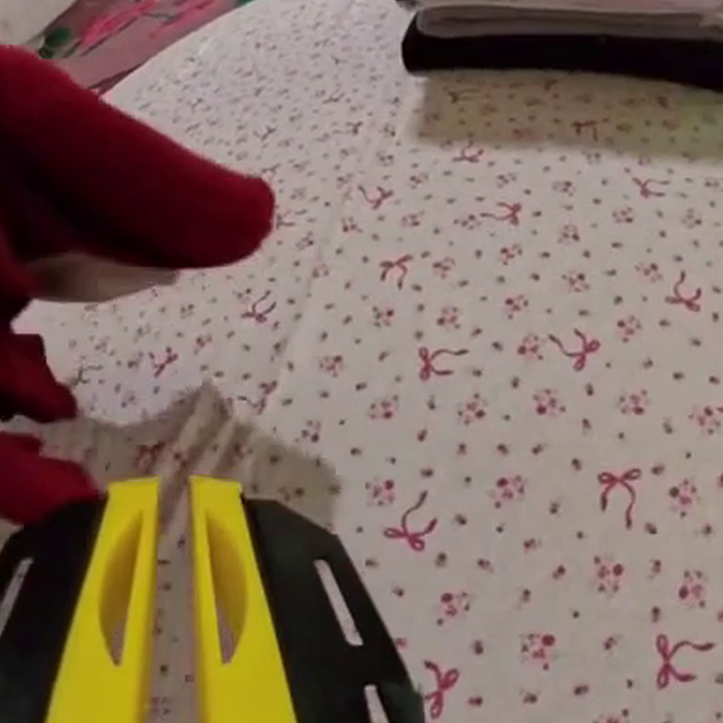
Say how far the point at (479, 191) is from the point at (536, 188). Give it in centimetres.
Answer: 4.8
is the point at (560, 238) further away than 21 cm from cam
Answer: Yes.
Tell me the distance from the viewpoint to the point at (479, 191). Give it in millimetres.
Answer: 450
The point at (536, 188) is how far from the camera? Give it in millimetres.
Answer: 436
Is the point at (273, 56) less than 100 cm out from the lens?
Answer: Yes.
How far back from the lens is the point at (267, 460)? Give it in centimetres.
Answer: 34.1
